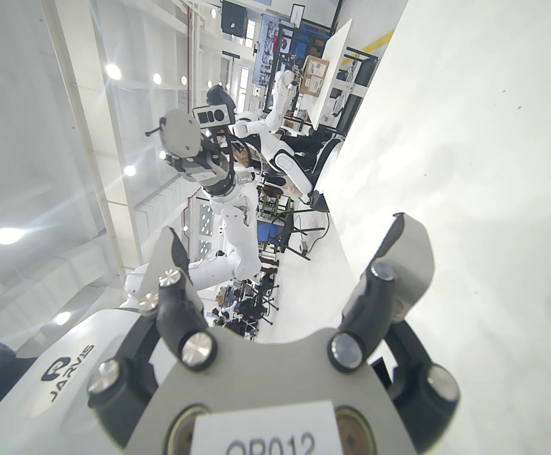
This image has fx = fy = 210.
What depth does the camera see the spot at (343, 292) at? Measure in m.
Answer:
about 1.684m
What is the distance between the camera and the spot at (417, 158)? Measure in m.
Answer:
about 0.265m
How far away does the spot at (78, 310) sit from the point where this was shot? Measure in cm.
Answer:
about 362.1cm
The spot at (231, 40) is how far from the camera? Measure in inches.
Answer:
about 190.5in
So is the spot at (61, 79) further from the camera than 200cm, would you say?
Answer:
yes
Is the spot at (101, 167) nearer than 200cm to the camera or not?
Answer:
no
